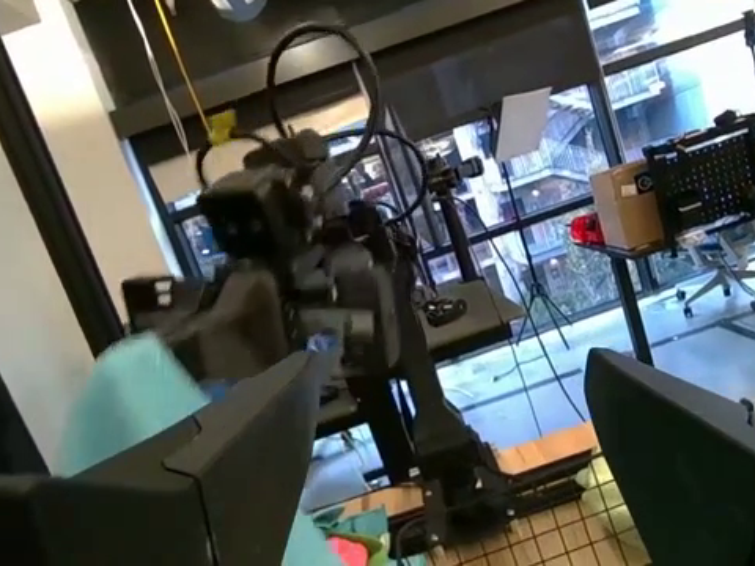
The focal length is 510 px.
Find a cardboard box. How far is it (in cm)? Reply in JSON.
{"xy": [623, 183], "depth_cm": 226.4}
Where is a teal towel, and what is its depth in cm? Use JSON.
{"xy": [140, 393], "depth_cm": 21.1}
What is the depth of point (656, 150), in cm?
214.7
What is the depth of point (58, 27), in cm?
317.8
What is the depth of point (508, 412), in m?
2.828
